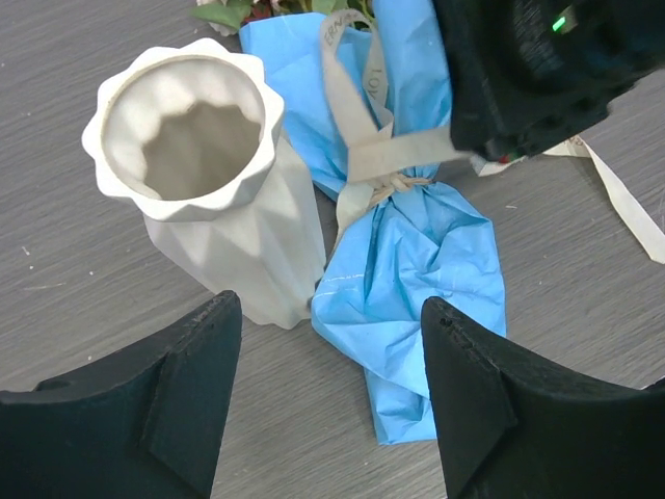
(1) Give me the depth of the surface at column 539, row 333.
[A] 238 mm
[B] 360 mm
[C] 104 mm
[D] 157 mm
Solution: [B]
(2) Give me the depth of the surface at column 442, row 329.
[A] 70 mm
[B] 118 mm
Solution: [B]
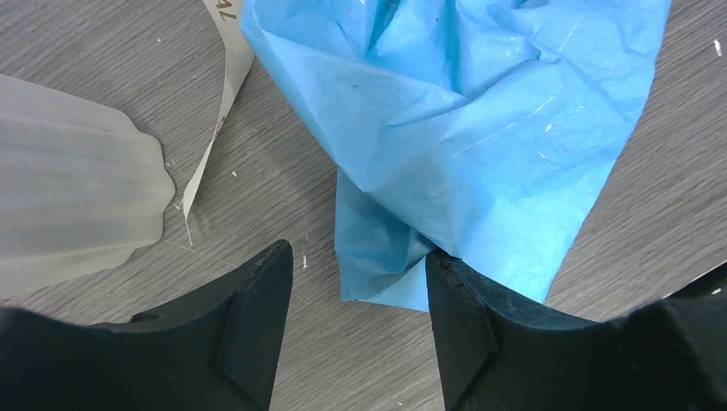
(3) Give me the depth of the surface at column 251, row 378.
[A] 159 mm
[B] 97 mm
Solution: [B]
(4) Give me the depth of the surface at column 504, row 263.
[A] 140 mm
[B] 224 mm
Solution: [A]
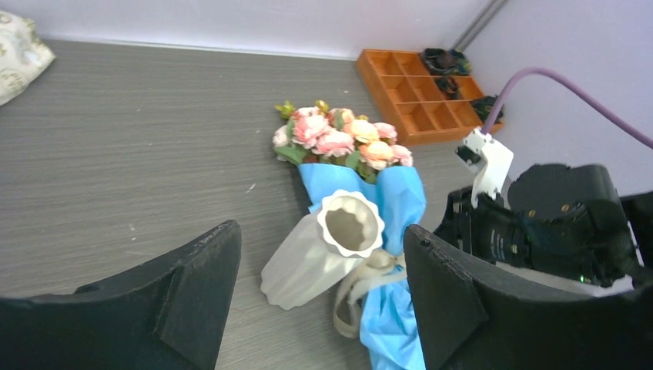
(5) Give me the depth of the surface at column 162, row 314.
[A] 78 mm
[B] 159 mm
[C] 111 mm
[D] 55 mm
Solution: [A]
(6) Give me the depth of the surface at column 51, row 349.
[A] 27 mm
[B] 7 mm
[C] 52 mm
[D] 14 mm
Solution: [C]
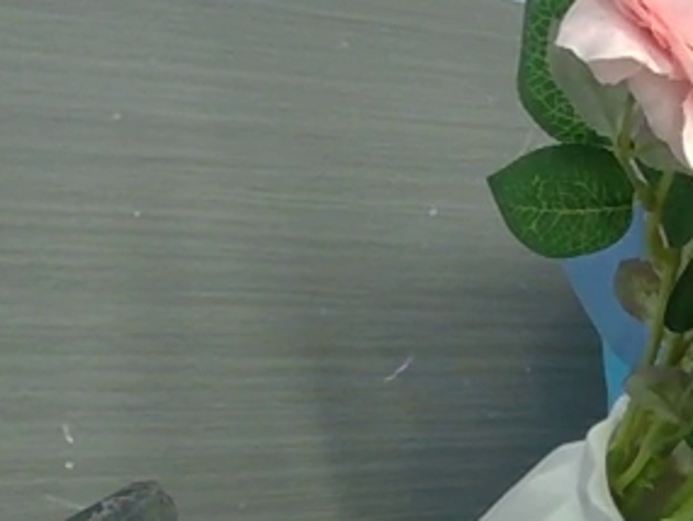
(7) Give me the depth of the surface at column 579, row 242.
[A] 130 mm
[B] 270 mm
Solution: [B]
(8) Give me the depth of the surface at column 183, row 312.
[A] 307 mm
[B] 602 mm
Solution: [B]
